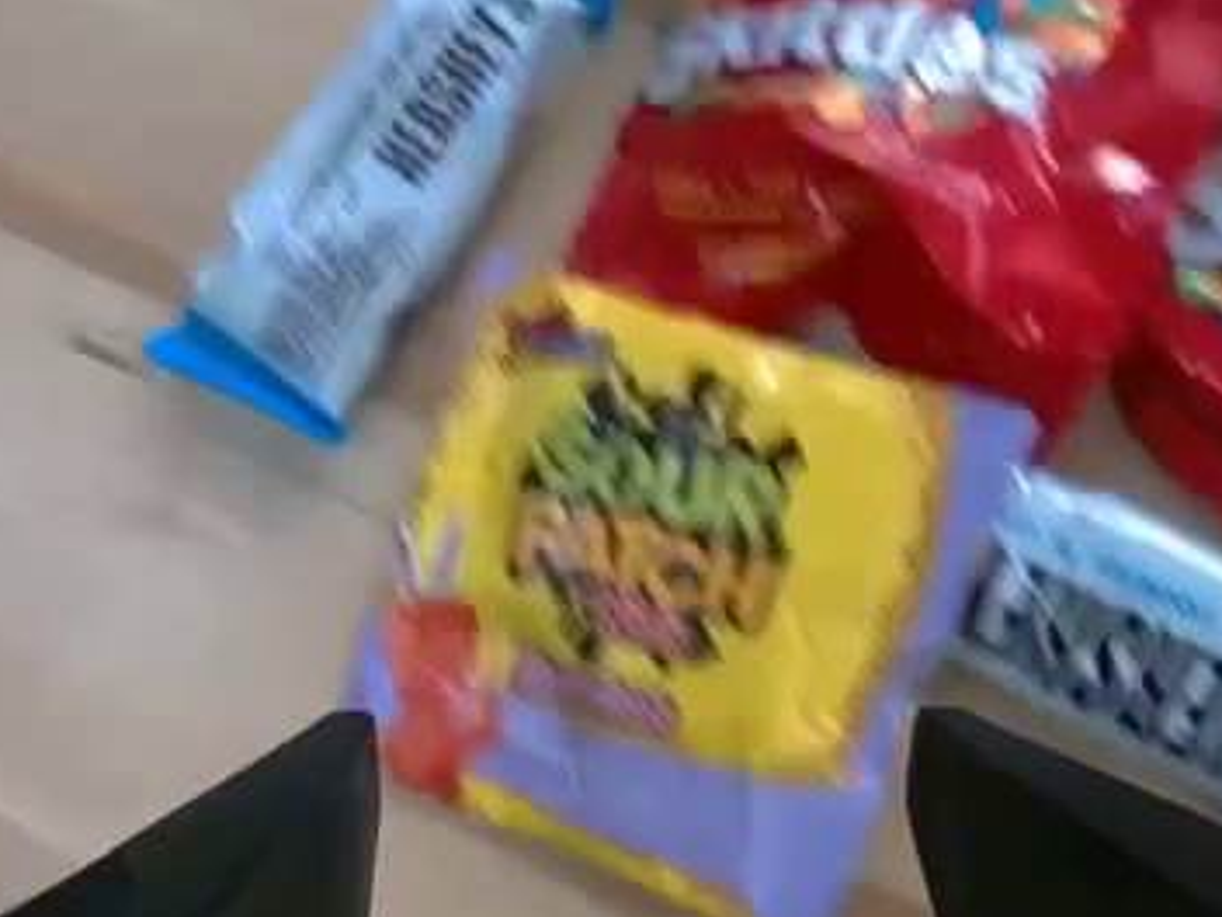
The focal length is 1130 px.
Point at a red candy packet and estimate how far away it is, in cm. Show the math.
Position in the image: (914, 140)
Endpoints: (685, 23), (1176, 185)
Span in the image = √((1176 − 685)² + (185 − 23)²) = 517 px
Physical span ≈ 7.0 cm
Distance from the camera = focal length × physical span / span in the image = 1130 × 7.0 / 517 = 15.3 cm
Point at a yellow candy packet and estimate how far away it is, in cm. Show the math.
Position in the image: (706, 508)
Endpoints: (569, 841), (774, 343)
Span in the image = √((774 − 569)² + (841 − 343)²) = 539 px
Physical span ≈ 7.6 cm
Distance from the camera = focal length × physical span / span in the image = 1130 × 7.6 / 539 = 15.9 cm
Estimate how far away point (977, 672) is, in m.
0.155
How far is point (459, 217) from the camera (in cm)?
16.9
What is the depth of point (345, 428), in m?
0.176
